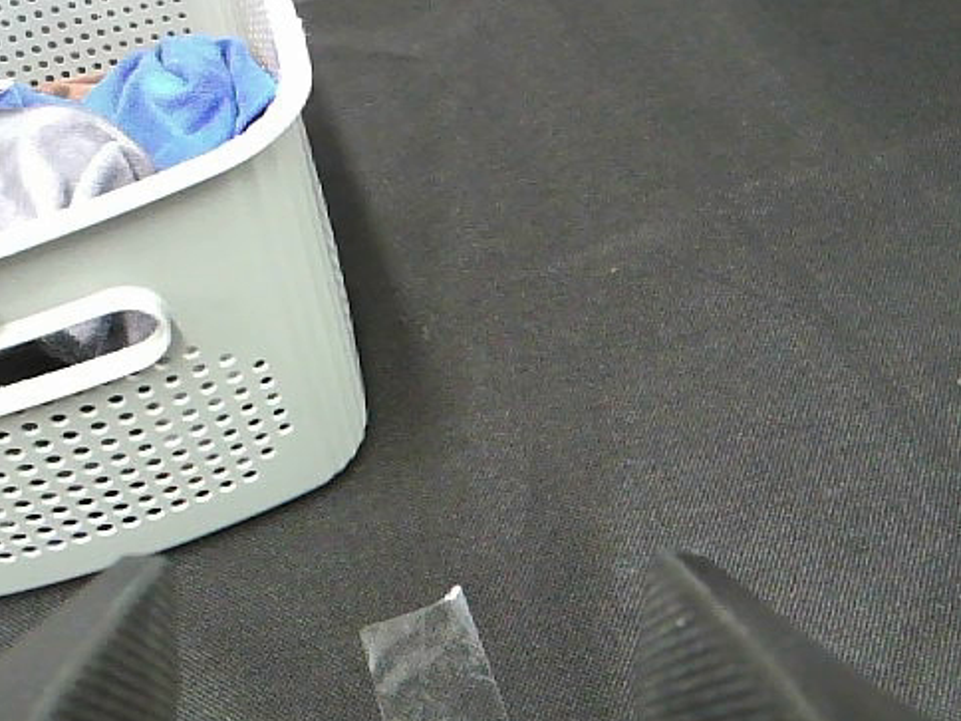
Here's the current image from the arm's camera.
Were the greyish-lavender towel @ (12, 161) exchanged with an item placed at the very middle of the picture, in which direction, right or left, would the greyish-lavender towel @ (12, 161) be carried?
right
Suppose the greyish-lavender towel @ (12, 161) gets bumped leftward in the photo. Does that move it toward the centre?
no
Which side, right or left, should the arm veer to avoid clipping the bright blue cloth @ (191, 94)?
right
